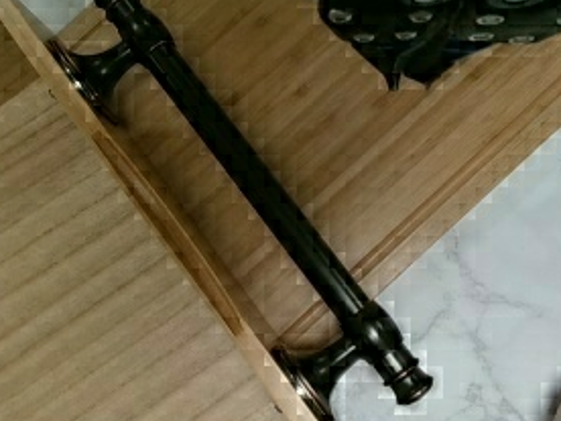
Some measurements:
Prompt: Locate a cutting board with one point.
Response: (370, 133)

